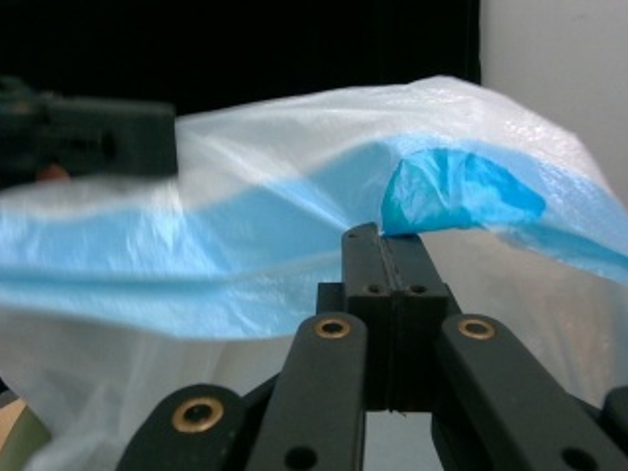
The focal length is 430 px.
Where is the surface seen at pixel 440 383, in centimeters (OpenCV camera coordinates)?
(2.3, 2.7, 7.6)

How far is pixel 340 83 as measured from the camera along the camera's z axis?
150.7 centimetres

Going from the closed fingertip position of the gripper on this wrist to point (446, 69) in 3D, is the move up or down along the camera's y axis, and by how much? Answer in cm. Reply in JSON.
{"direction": "up", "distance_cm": 57.8}

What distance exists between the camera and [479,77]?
165.0cm

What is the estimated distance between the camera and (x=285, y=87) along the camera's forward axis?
1397 mm

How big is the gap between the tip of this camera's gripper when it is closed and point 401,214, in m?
0.02

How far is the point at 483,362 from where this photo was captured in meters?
0.06

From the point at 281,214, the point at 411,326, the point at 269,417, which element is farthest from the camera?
the point at 281,214

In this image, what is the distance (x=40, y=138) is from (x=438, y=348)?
0.464 ft

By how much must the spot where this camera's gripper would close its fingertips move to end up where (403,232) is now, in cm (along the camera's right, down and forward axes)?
(1.0, -0.7, 0.9)

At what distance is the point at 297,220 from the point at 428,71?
58.71 inches

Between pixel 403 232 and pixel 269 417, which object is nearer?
pixel 269 417

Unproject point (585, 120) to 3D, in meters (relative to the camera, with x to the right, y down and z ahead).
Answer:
(1.014, -0.429, 1.521)

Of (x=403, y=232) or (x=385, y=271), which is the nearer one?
(x=385, y=271)

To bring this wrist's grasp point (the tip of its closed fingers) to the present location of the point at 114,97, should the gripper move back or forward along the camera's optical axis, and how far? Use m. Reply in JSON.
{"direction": "forward", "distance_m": 0.959}

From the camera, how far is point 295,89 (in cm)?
142.2

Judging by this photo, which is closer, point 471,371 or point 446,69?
point 471,371

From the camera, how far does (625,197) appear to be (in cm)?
154.7

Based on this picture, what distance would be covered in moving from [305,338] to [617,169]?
186.7 cm

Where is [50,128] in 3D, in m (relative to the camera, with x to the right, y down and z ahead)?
(-0.086, -0.035, 0.143)

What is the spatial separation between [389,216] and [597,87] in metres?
1.73

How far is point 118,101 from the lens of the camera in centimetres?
107.6

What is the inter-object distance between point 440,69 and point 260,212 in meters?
1.49

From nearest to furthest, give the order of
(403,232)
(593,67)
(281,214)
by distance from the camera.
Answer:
(403,232) < (281,214) < (593,67)

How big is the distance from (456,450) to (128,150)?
0.13 meters

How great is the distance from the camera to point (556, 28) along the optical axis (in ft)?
4.78

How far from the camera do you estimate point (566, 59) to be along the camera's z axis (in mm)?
1476
